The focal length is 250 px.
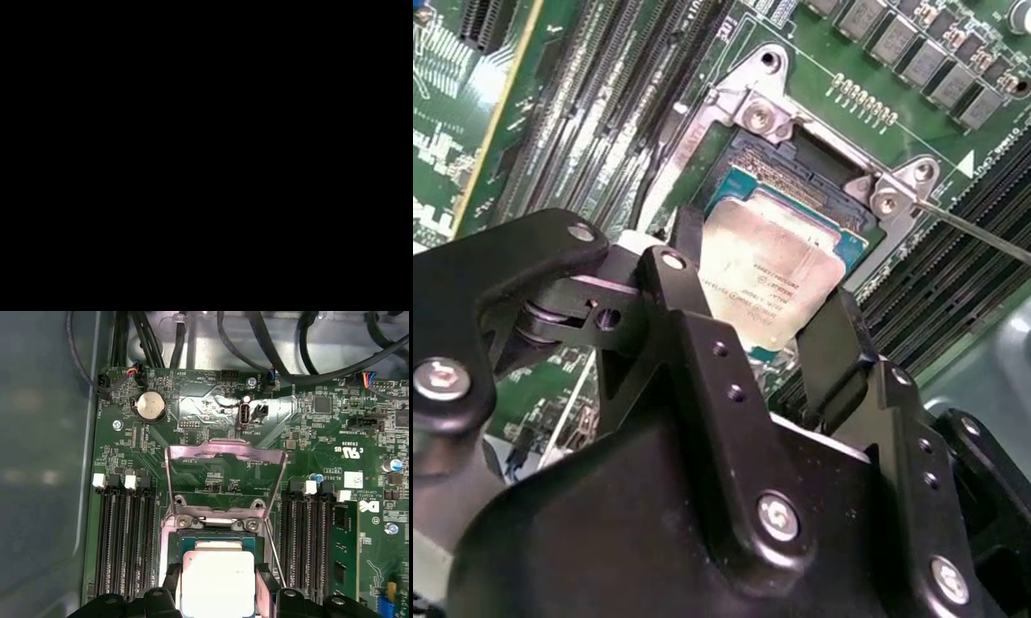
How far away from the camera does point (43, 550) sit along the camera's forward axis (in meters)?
0.132

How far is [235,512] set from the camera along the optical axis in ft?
0.564

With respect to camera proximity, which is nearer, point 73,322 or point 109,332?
point 73,322

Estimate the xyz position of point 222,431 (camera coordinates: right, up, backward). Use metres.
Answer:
(0.013, 0.026, -0.179)

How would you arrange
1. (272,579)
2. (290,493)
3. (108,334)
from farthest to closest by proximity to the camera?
(108,334), (290,493), (272,579)

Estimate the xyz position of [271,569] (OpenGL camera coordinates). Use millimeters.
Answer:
(45, -68, -169)

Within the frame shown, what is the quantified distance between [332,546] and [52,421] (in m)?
0.185

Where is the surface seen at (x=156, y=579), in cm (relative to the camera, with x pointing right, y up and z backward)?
(-3.2, -7.5, -17.1)

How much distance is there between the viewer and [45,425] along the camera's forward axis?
130 millimetres

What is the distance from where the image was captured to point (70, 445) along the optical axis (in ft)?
0.509

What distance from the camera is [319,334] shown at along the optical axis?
19.7 cm

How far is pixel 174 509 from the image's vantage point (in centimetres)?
16.9

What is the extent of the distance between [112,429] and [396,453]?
0.660ft

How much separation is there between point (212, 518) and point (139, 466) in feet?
0.206

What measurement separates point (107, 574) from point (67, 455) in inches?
3.30

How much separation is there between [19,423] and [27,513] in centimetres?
4.2

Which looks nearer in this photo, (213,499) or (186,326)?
(213,499)

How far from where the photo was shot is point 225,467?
0.177 metres

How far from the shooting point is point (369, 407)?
0.180 meters

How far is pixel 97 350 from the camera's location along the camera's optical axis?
18.1cm

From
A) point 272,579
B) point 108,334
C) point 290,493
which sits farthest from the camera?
point 108,334

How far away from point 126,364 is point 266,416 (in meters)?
0.118
